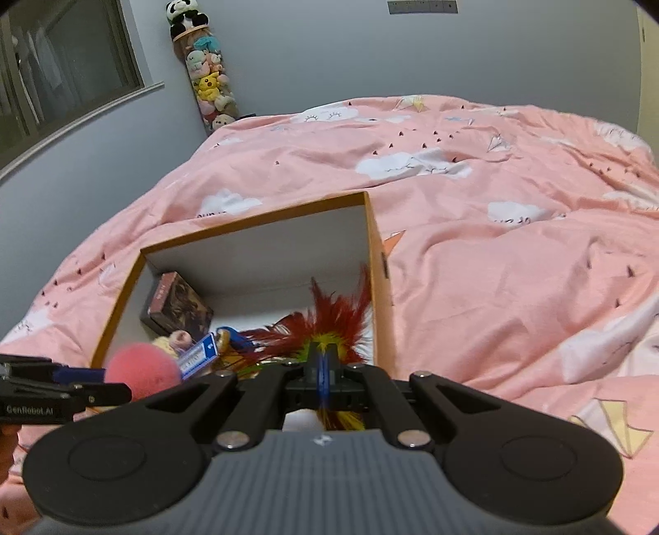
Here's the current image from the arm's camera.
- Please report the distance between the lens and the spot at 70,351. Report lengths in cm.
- 29.1 cm or so.
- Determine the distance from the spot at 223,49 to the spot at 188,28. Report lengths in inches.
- Straight line: 12.8 in.
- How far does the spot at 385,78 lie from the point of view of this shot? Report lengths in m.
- About 1.668 m from the camera.
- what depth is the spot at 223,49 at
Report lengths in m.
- Its depth is about 1.685 m.
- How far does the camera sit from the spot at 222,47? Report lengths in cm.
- I'd say 167.1 cm.
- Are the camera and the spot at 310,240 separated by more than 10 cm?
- Yep.
